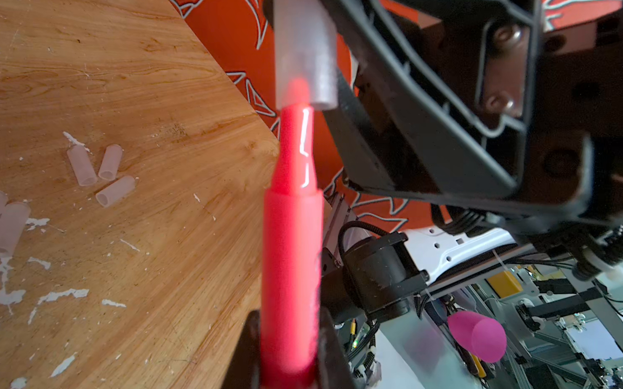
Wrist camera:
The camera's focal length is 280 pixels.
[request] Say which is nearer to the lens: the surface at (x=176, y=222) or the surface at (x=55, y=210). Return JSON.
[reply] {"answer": "surface at (x=55, y=210)"}
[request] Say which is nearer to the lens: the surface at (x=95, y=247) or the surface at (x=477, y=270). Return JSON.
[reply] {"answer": "surface at (x=95, y=247)"}
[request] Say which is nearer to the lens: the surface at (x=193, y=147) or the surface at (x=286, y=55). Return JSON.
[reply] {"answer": "surface at (x=286, y=55)"}
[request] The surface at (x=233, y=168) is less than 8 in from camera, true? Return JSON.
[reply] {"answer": false}
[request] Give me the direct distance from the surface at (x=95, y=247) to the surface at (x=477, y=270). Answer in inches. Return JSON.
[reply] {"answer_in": 17.3}
